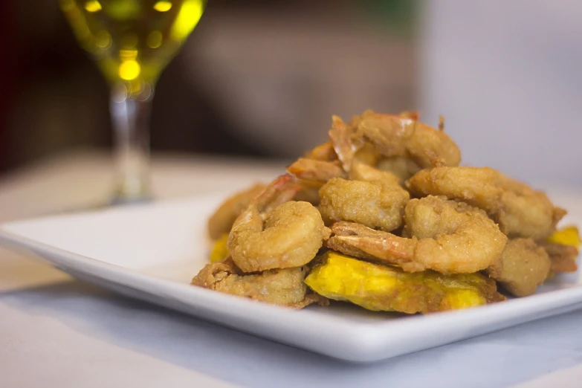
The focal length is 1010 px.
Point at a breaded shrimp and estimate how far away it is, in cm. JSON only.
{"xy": [428, 239], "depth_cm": 33.6}
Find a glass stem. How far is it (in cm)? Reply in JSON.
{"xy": [131, 141], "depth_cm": 61.8}
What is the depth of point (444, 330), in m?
0.289
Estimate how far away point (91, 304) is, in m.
0.375
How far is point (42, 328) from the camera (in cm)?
34.8
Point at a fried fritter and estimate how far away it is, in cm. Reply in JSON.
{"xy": [398, 287], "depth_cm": 33.6}
